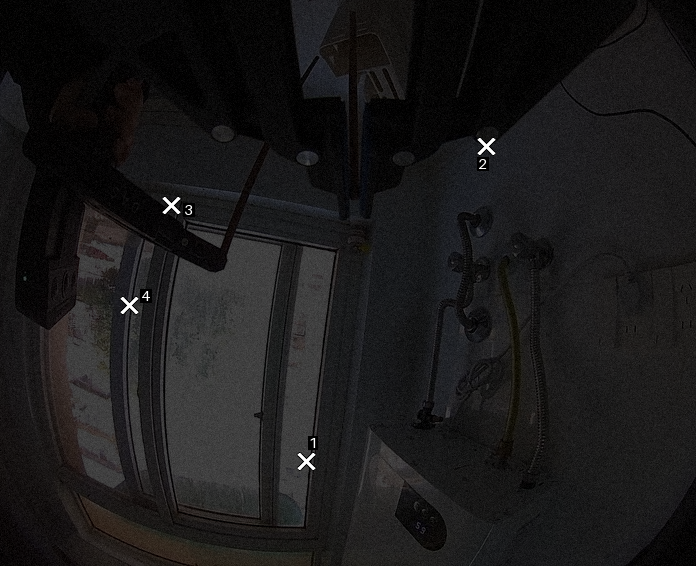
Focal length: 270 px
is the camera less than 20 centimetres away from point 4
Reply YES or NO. NO
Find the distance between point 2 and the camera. ~49.5 centimetres
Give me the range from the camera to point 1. ~62.1 centimetres
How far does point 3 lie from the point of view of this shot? ~55.5 centimetres
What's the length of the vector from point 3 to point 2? ~77.1 centimetres
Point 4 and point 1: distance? ~65.2 centimetres
